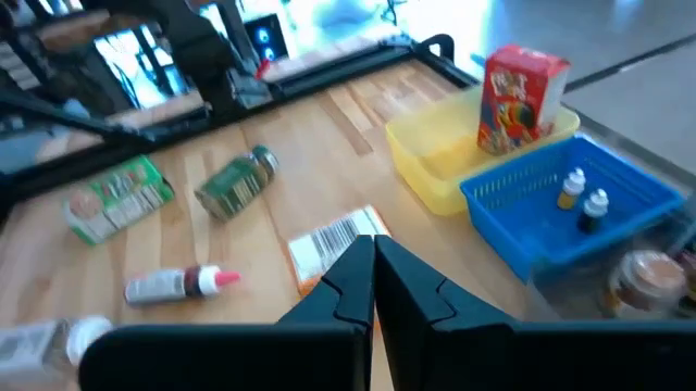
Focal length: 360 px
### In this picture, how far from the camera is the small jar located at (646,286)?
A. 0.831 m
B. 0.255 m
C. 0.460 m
B

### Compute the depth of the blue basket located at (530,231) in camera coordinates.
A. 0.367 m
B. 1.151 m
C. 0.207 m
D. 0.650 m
A

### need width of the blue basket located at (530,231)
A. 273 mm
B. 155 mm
B

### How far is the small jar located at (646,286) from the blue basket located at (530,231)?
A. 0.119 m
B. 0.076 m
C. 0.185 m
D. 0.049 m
A

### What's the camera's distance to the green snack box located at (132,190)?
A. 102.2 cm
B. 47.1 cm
B

